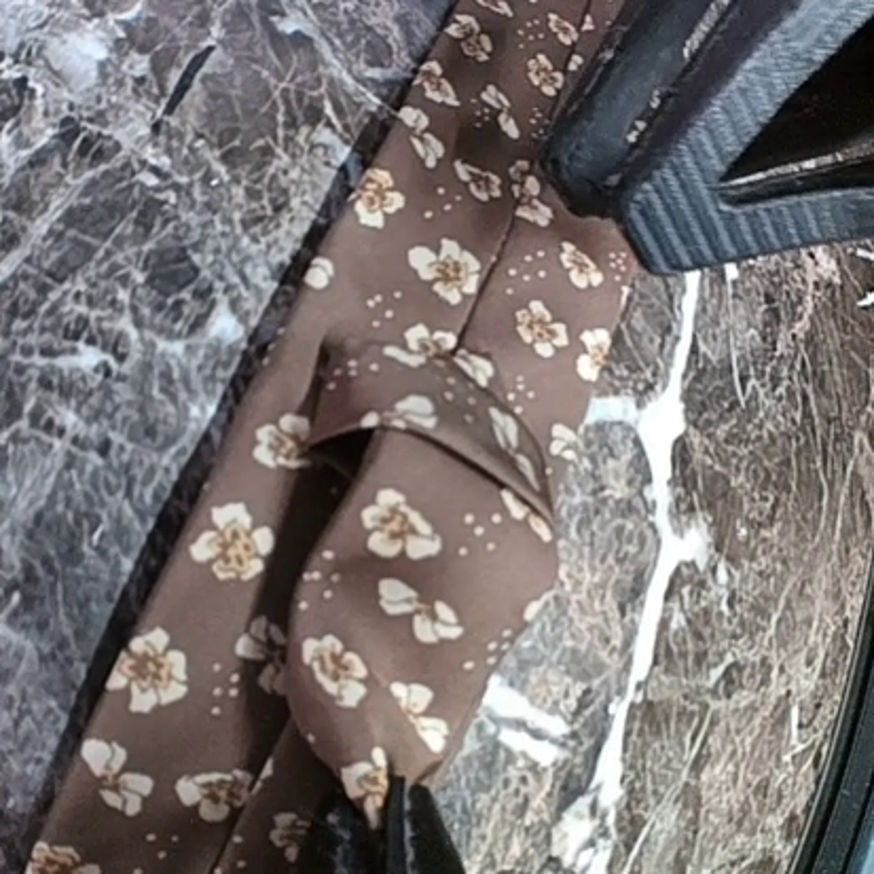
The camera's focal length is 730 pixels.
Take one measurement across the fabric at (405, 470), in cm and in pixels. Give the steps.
Actual span ≈ 4.8 cm
Endpoints: (248, 394), (553, 541)
Span in pixels = sqrt((553 - 248)^2 + (541 - 394)^2) = 339 px
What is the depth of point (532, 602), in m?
0.10
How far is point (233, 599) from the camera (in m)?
0.10
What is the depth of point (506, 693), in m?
0.12
